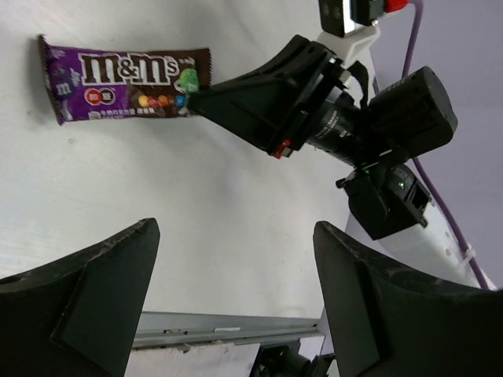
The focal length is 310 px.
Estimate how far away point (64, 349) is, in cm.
7.6
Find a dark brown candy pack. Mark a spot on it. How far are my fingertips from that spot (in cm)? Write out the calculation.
Where the fingertips would meet: pixel (234, 226), depth ≈ 14.9 cm
Dark brown candy pack: pixel (91, 84), depth ≈ 22.6 cm
Ahead = object depth - fingertip depth = 22.6 - 14.9 = 7.7 cm
Right of the fingertips ≈ -10.8 cm
Down from the fingertips ≈ -9.6 cm
Total distance = √(ahead² + right² + down²) = √(7.7² + (-10.8)² + (-9.6)²) = 16.4 cm
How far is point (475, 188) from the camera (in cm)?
80.8
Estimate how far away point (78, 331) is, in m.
0.082
